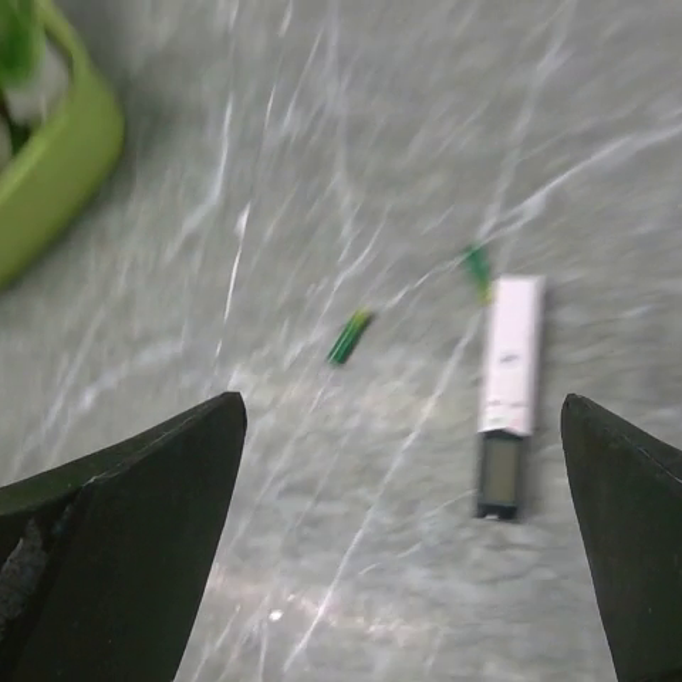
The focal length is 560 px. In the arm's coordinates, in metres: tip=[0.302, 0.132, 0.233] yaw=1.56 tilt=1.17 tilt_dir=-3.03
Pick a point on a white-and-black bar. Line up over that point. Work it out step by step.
White-and-black bar: pixel (510, 384)
Going straight down, the gripper lands at: (505, 458)
Error right in the picture ≈ 0.005 m
Error up in the picture ≈ 0.044 m
Picture right, in the arm's axes = (cos(yaw), sin(yaw)) = (cos(1.56), sin(1.56)) = (0.011, 1.000)
Picture up, in the arm's axes = (-sin(yaw), cos(yaw)) = (-1.000, 0.011)
Move = error right × picture right + error up × picture up = 0.005 × (0.011, 1.000) + 0.044 × (-1.000, 0.011) = (-0.044, 0.005) m
New position = tip + move = (0.302, 0.132) + (-0.044, 0.005) = (0.258, 0.137) m
Distance to move = √((-0.044)² + 0.005²) = 0.044 m
Lined up to begin with (within 0.02 m)? 0.044 ≥ 0.02, so no
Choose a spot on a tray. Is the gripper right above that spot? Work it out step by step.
Tray: pixel (40, 183)
Going straight down, the gripper lands at: (505, 458)
Error right in the picture ≈ -0.354 m
Error up in the picture ≈ 0.214 m
Picture right, in the arm's axes = (cos(yaw), sin(yaw)) = (cos(1.56), sin(1.56)) = (0.011, 1.000)
Picture up, in the arm's axes = (-sin(yaw), cos(yaw)) = (-1.000, 0.011)
Move = error right × picture right + error up × picture up = -0.354 × (0.011, 1.000) + 0.214 × (-1.000, 0.011) = (-0.218, -0.352) m
New position = tip + move = (0.302, 0.132) + (-0.218, -0.352) = (0.084, -0.220) m
Distance to move = √((-0.218)² + (-0.352)²) = 0.414 m
Lined up (within 0.02 m)? 0.414 ≥ 0.02, so no
